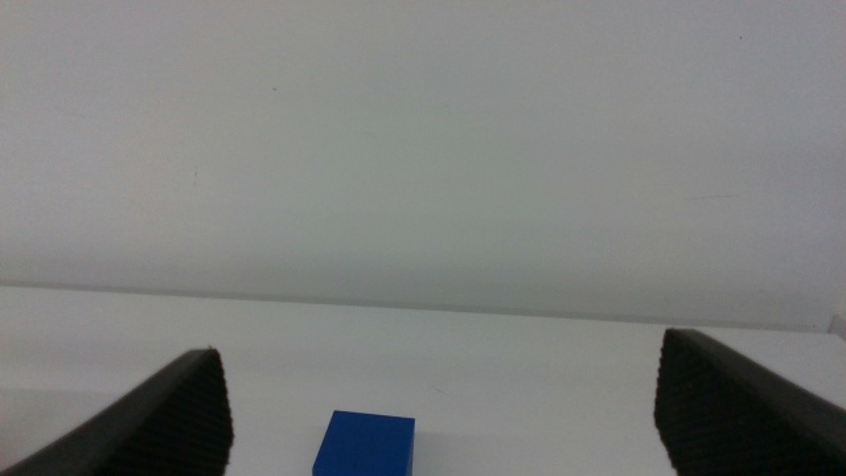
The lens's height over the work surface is 28.3 cm.
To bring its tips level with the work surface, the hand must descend 21.1 cm.
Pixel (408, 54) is 24.5 cm above the work surface.
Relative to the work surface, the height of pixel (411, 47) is 25.2 cm.
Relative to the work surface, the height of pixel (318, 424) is 0.0 cm.
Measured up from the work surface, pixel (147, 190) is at 9.5 cm.
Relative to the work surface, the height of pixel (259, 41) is 24.8 cm.
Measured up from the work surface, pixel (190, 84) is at 20.4 cm.
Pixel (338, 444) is 2.6 cm above the work surface.
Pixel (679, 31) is 28.1 cm above the work surface.
